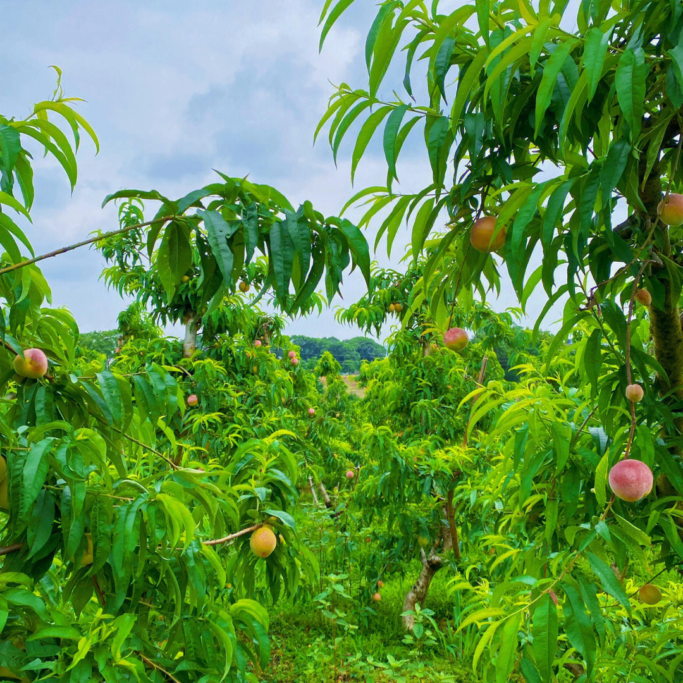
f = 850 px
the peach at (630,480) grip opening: 0.06m.
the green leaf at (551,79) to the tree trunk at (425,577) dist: 3.09m.
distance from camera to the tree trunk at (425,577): 3.88m.
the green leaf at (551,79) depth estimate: 1.13m.
